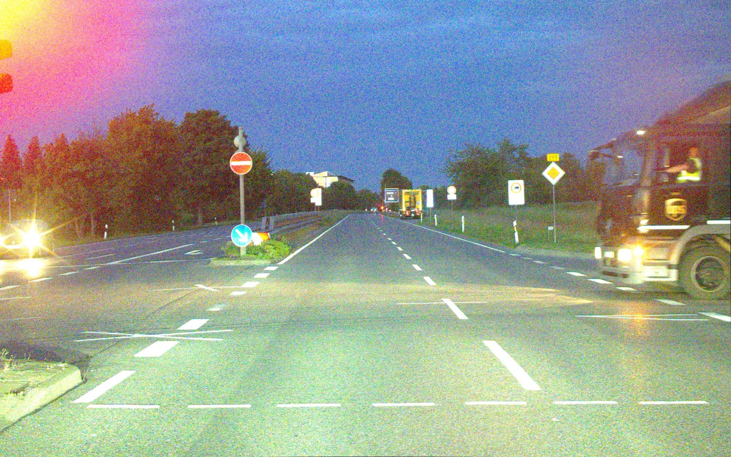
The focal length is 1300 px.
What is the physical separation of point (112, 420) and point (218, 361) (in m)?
3.64

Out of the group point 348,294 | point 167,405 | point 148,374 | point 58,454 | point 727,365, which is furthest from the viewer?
point 348,294

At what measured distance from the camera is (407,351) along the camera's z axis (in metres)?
13.8

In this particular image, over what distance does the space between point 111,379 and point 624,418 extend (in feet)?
15.2

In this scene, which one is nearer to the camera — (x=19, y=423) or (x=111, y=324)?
(x=19, y=423)

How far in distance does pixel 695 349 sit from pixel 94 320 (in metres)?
8.17

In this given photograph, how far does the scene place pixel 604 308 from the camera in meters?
19.9

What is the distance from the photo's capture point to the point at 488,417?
948cm

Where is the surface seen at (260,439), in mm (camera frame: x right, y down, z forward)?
(-673, 1408, 8591)

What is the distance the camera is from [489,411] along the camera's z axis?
972cm

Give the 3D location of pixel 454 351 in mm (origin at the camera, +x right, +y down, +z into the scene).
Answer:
(967, 1344, 13841)

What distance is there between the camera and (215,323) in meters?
17.2

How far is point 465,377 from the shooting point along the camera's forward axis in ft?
38.5

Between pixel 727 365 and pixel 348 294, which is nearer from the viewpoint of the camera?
pixel 727 365

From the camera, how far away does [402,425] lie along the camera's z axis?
30.2 feet

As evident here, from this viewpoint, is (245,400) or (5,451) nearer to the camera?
(5,451)

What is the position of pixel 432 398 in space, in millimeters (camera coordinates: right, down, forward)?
(562, 1401, 10548)

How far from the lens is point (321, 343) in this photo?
1463 centimetres

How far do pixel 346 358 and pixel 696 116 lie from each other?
11.8 m

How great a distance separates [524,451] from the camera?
816cm

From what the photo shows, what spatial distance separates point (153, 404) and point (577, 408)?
3.27 m

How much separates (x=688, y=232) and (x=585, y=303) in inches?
93.1

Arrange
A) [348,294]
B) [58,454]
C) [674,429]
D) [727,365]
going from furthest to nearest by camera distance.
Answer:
[348,294] → [727,365] → [674,429] → [58,454]
